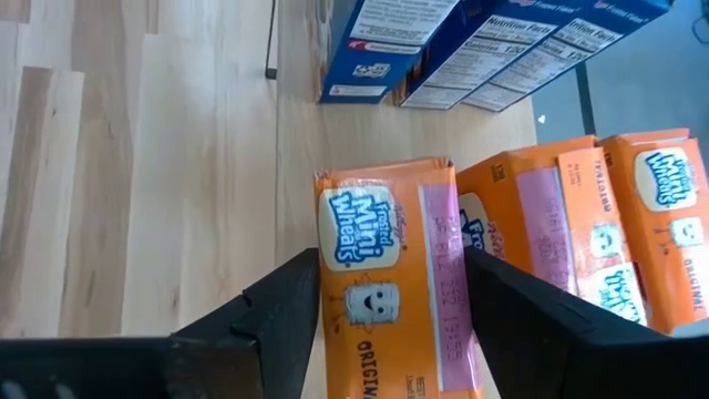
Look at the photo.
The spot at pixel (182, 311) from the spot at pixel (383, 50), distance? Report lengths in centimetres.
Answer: 28.2 centimetres
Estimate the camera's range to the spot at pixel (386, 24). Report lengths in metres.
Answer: 0.150 metres
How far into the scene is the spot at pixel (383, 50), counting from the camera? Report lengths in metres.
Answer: 0.168 metres
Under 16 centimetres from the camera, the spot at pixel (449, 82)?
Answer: no
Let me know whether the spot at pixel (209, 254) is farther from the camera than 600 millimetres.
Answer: no
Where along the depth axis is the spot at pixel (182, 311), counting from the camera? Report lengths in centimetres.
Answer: 31.6 centimetres
